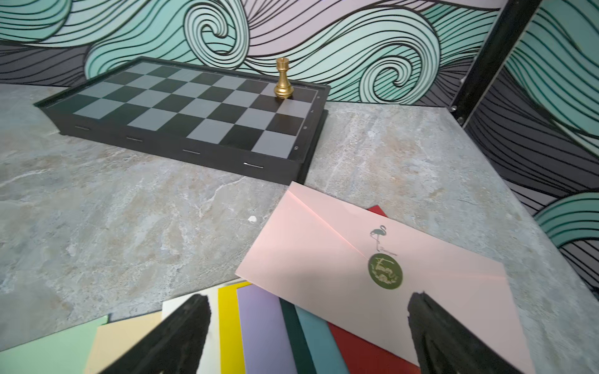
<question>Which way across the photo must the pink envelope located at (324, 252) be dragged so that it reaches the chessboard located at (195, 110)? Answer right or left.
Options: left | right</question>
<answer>left</answer>
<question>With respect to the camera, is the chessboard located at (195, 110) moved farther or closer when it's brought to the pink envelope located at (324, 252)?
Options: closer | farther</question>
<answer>closer</answer>
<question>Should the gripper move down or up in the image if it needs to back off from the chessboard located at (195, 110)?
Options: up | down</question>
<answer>down</answer>
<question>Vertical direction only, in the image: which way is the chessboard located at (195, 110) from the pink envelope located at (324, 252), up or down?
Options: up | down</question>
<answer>up</answer>
